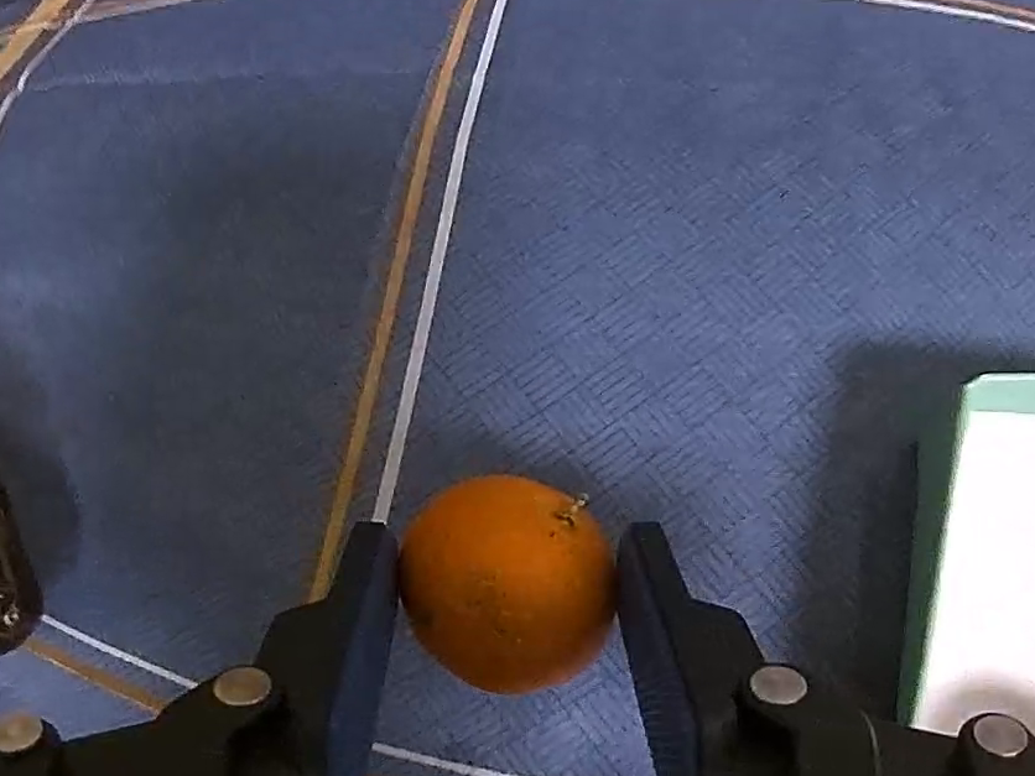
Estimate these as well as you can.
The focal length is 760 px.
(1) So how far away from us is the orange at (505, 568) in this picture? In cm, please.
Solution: 10.8 centimetres.
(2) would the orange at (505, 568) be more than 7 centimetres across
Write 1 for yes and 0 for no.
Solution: 0
